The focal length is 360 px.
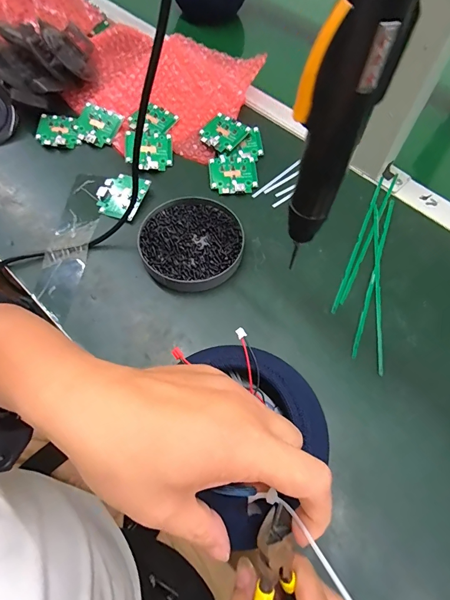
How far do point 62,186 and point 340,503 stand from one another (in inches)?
17.88

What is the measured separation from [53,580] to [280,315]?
290 mm

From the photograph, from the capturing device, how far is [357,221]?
0.43 m

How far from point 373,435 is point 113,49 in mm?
660

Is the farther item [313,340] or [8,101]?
[8,101]

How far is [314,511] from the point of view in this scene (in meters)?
0.18

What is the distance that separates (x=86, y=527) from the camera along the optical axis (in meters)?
0.35

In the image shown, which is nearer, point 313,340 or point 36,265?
point 313,340

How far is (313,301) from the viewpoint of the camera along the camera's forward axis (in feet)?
1.25

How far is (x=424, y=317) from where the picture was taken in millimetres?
368

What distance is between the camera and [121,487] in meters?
0.16

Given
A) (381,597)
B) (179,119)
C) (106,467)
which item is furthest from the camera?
(179,119)

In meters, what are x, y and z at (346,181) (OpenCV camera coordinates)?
(0.155, -0.152, 0.459)

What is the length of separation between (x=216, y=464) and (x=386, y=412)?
0.22m

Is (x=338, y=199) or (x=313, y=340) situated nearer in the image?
(x=313, y=340)

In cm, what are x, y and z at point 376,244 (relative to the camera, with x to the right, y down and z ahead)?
(17.5, -6.4, 41.3)

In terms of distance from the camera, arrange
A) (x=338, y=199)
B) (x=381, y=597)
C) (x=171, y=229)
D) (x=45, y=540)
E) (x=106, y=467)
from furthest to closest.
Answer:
(x=338, y=199) > (x=171, y=229) > (x=45, y=540) > (x=381, y=597) > (x=106, y=467)

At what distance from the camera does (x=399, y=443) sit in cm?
31.4

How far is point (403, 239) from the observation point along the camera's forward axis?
1.381 feet

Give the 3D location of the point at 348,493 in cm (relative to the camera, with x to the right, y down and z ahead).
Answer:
(10.2, 15.9, 29.5)

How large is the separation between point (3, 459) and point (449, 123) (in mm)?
946

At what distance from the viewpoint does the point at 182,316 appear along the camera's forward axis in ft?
1.21

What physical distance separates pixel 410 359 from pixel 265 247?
0.19 meters
